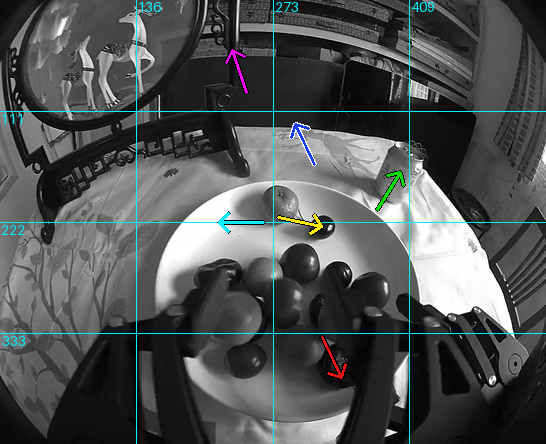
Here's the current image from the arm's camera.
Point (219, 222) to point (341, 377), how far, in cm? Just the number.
19.9

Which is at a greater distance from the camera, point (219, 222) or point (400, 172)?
point (400, 172)

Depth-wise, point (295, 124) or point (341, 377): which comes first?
point (341, 377)

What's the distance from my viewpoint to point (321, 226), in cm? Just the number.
22.8

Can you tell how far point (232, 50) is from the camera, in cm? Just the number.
23.9

